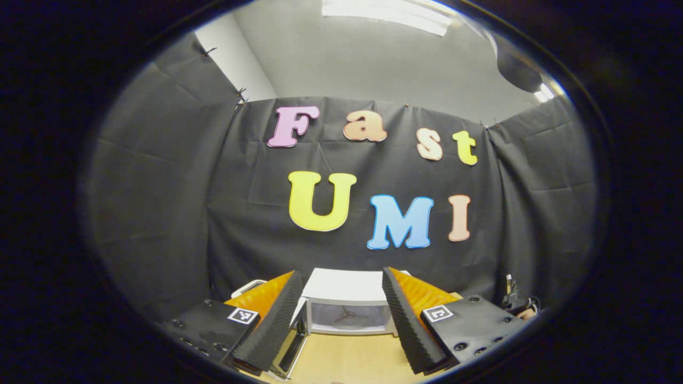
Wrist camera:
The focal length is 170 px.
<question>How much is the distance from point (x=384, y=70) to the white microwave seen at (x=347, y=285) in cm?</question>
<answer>approximately 254.6 centimetres</answer>
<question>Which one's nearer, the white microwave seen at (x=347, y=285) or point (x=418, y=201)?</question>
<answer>the white microwave seen at (x=347, y=285)</answer>
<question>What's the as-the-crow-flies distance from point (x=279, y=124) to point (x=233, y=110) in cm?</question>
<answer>approximately 43.2 centimetres</answer>
